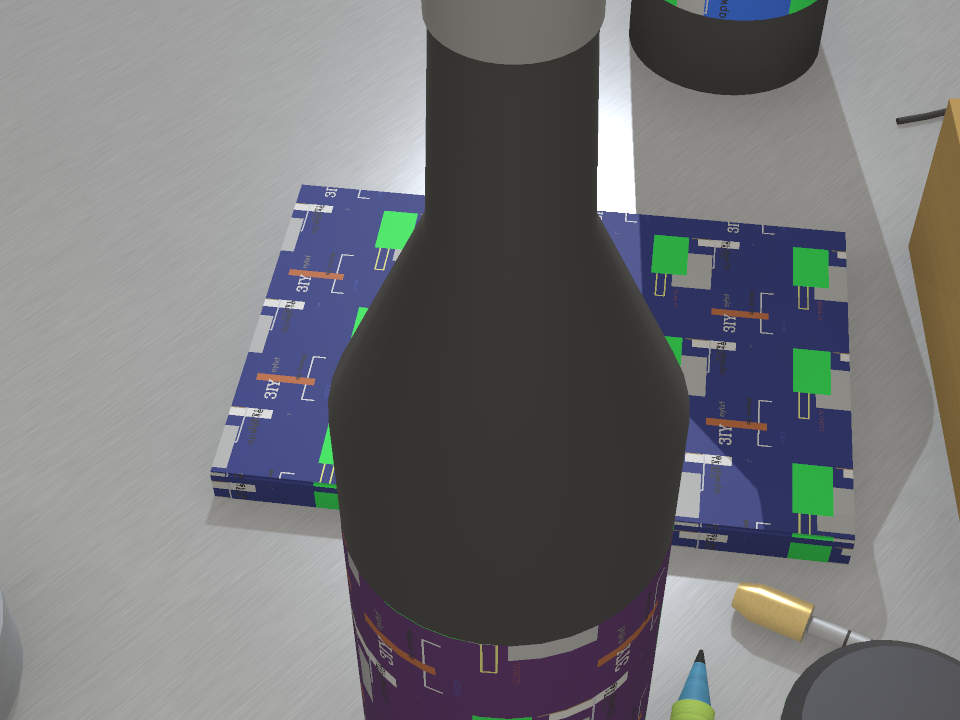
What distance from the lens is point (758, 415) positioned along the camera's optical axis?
1.792ft

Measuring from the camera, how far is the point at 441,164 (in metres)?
0.27

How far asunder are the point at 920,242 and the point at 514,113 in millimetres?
389

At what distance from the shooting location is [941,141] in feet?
1.89

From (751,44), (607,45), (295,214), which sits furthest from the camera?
(607,45)

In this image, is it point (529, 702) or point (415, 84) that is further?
point (415, 84)

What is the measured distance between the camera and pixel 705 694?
1.560 ft

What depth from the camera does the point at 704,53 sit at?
674 mm

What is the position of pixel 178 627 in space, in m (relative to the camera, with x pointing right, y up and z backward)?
(-0.098, -0.087, -0.505)

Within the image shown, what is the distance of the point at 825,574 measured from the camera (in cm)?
51.7

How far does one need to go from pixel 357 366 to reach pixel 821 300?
31.5 centimetres

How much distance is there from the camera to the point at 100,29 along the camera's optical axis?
0.72 m

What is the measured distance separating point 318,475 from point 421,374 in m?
0.25

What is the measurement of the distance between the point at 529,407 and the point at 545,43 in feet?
0.24

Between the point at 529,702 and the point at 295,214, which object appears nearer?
the point at 529,702

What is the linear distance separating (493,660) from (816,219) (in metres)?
0.35

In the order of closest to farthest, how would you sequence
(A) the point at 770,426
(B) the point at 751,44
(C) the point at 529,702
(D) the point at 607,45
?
(C) the point at 529,702 < (A) the point at 770,426 < (B) the point at 751,44 < (D) the point at 607,45

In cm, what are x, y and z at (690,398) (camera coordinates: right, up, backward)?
(7.5, -1.4, -55.2)

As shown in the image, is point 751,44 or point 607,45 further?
point 607,45

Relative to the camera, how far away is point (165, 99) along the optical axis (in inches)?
27.08

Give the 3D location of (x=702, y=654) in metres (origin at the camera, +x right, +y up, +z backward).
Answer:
(0.070, -0.093, -0.488)

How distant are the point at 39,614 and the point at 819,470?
0.27m

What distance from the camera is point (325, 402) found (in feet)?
1.81
